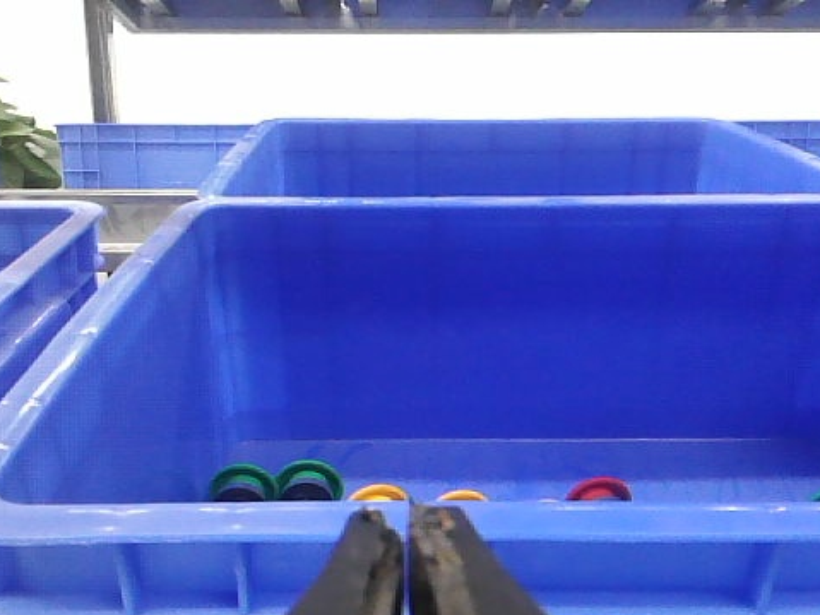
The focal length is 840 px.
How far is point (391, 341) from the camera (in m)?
0.522
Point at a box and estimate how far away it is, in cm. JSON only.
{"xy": [288, 158], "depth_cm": 79.6}
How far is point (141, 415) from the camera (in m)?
0.360
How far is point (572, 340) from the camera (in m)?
0.524
